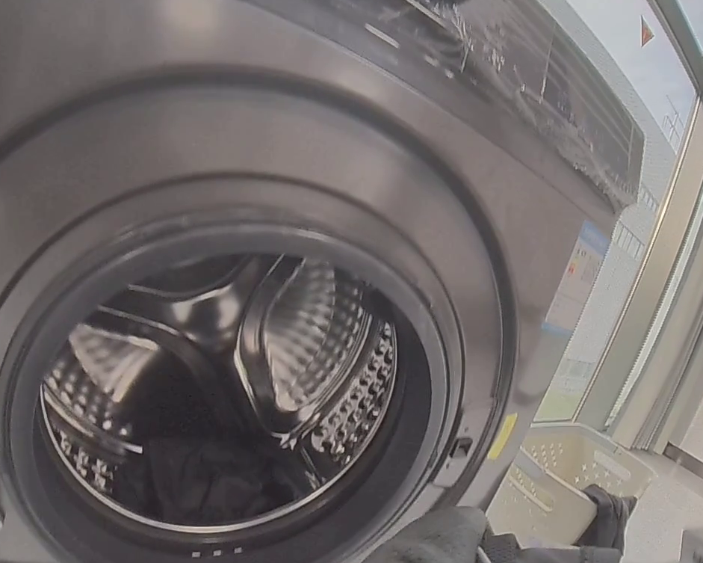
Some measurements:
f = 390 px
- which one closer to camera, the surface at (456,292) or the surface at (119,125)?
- the surface at (119,125)
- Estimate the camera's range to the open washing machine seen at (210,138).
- around 189 millimetres
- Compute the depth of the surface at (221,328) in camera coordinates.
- around 511 millimetres
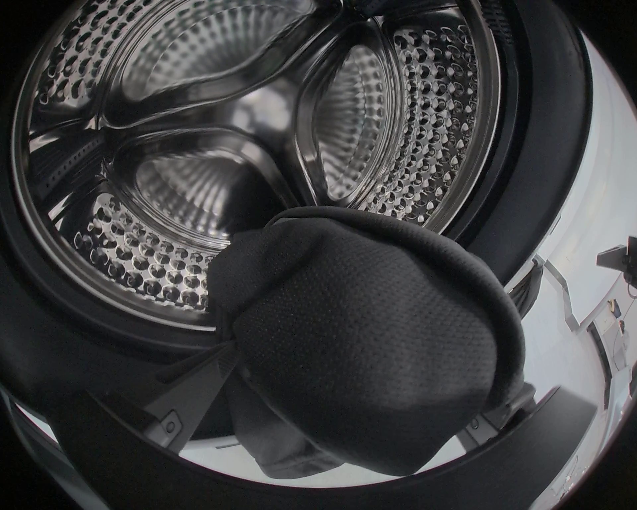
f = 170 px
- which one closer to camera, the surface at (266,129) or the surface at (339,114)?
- the surface at (266,129)
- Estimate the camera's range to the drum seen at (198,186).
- around 226 millimetres
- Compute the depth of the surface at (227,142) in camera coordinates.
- around 198 millimetres
